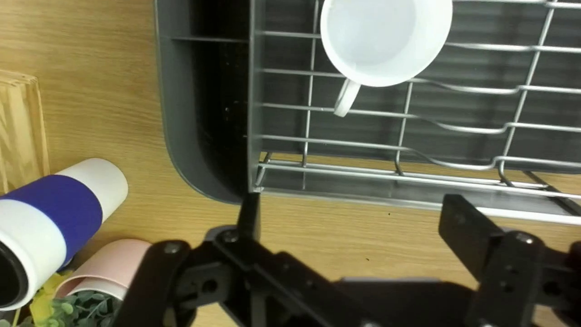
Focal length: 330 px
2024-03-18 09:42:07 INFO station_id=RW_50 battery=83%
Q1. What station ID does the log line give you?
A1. RW_50

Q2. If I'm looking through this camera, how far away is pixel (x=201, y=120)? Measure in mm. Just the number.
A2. 257

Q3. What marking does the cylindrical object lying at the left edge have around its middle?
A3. A wide blue band

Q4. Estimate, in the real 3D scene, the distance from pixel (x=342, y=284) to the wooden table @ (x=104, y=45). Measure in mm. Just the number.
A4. 371

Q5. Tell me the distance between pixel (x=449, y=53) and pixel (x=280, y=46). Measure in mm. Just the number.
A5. 145

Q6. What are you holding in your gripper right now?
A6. Nothing, the gripper is empty

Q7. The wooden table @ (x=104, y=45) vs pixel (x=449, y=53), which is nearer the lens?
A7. pixel (x=449, y=53)

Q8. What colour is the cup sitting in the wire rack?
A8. The cup in the rack is white.

